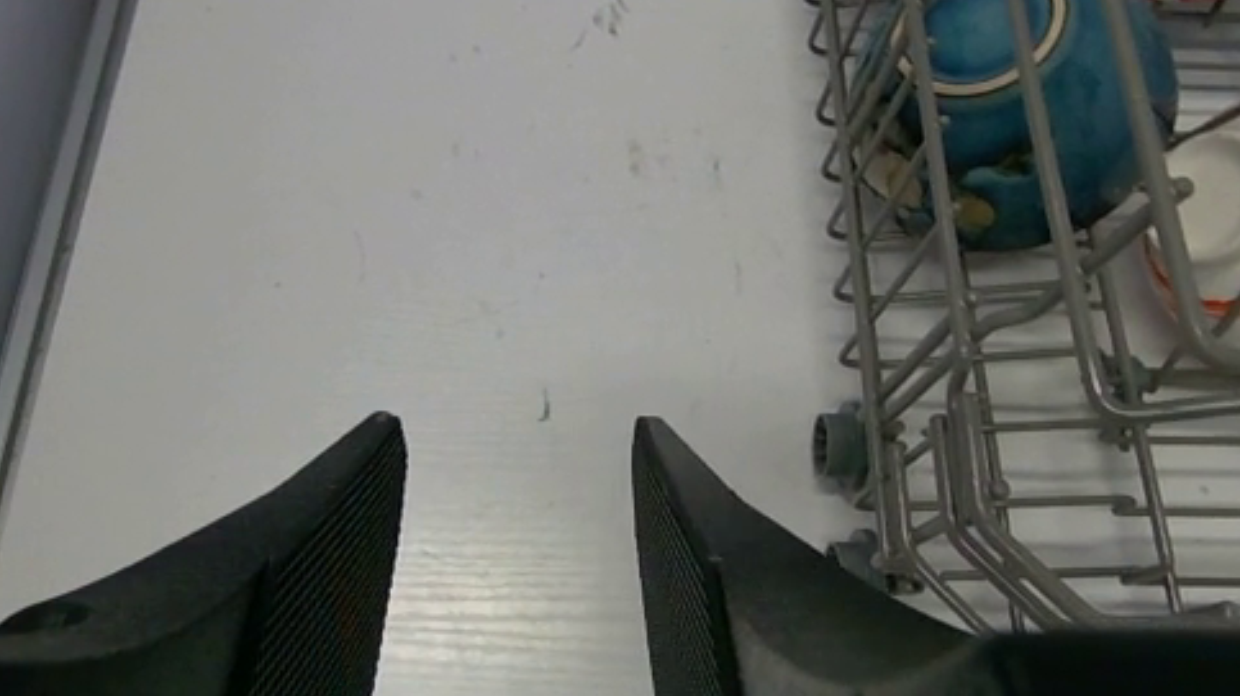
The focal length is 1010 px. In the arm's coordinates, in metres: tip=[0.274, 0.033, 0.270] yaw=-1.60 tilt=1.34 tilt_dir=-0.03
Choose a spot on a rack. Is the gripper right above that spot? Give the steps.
Rack: at (1061, 453)
Where the gripper would land: (530, 667)
Gap right in the picture ≈ 0.220 m
Gap up in the picture ≈ 0.085 m
Picture right, in the arm's axes = (cos(yaw), sin(yaw)) = (cos(-1.60), sin(-1.60)) = (-0.029, -1.000)
Picture up, in the arm's axes = (-sin(yaw), cos(yaw)) = (1.000, -0.029)
Move = gap right × picture right + gap up × picture up = 0.220 × (-0.029, -1.000) + 0.085 × (1.000, -0.029) = (0.079, -0.222) m
New position = tip + move = (0.274, 0.033) + (0.079, -0.222) = (0.353, -0.189) m
Length of the move = √(0.079² + (-0.222)²) = 0.236 m
Lined up (within 0.02 m)? 0.236 ≥ 0.02, so no
